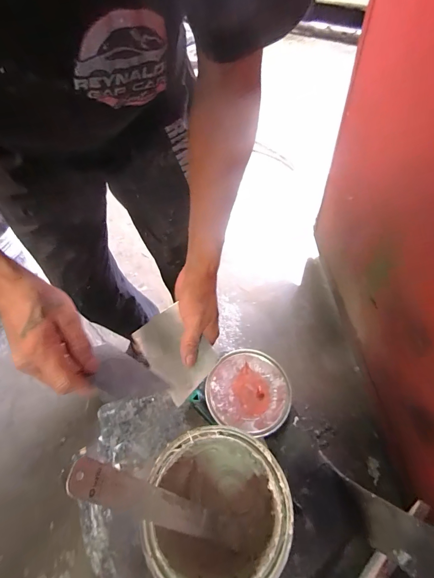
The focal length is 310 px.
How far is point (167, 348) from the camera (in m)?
0.417
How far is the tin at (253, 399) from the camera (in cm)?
56.1
